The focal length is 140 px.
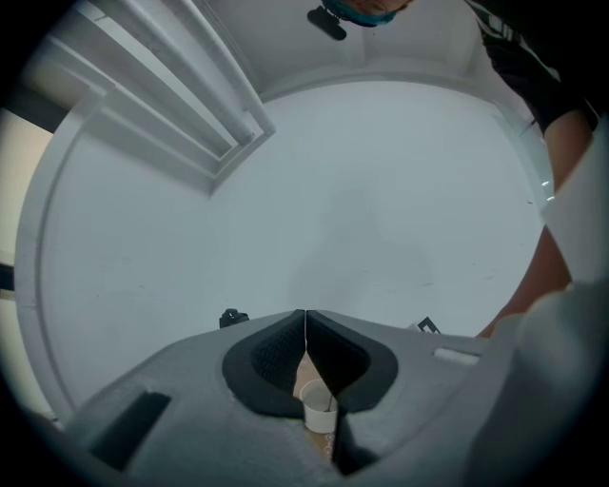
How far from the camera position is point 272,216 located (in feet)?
2.470

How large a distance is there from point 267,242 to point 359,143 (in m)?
0.744

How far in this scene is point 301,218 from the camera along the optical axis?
70.3 cm

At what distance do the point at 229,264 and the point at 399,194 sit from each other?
0.973m

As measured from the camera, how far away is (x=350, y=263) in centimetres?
60.2

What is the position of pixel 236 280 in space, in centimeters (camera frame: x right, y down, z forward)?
(-39.0, 21.2, 75.6)

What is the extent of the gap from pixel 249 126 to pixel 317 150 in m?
0.747

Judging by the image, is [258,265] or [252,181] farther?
[252,181]

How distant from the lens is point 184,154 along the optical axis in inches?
28.24

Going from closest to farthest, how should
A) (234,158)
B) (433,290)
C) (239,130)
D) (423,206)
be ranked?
(433,290)
(423,206)
(239,130)
(234,158)

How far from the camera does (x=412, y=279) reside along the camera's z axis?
512 mm

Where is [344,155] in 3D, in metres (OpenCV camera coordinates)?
(0.214, -0.472, 0.690)

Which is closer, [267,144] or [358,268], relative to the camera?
[358,268]

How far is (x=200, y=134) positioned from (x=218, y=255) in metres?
0.938

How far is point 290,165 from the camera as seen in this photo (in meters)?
0.779

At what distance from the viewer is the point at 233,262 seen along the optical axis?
0.780m

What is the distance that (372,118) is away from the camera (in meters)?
0.679
